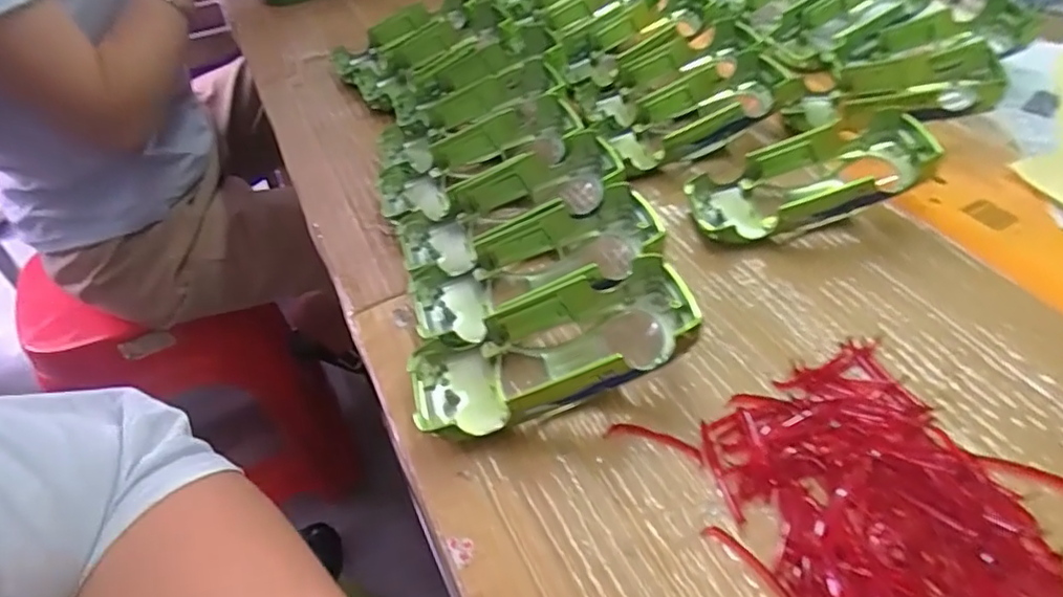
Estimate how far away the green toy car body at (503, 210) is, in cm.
36.8
